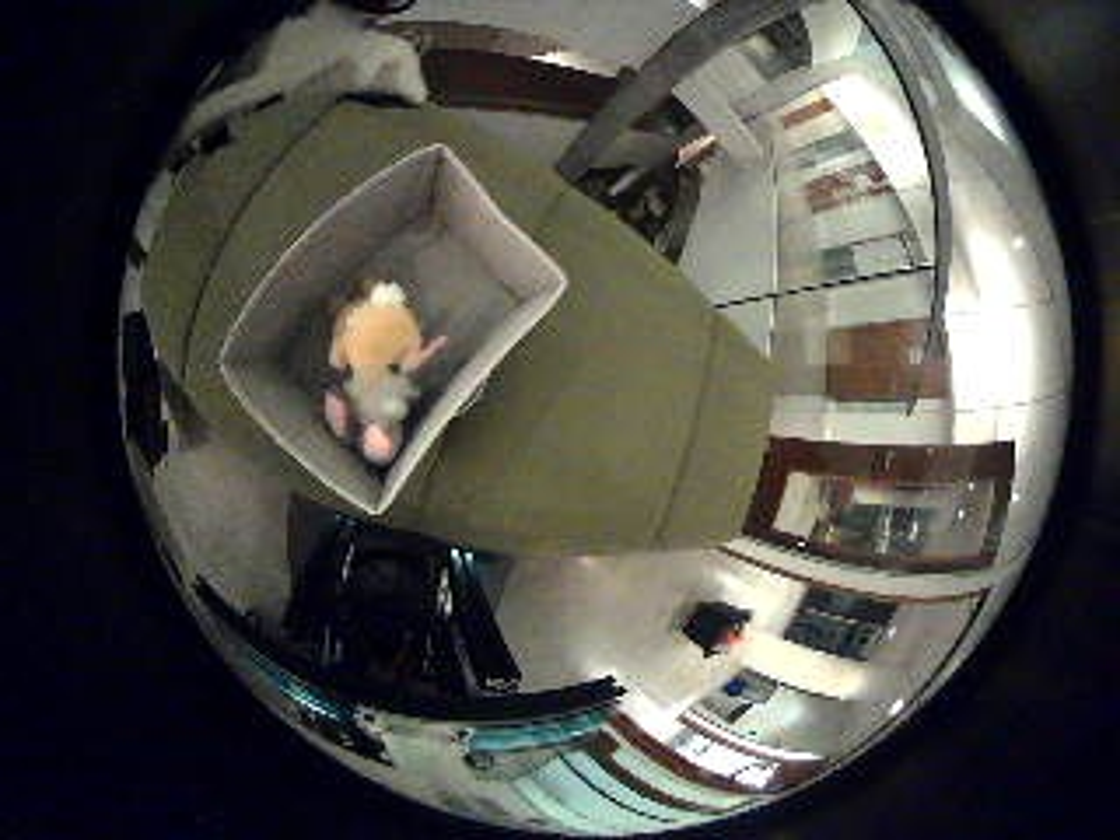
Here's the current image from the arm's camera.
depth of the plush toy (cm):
21
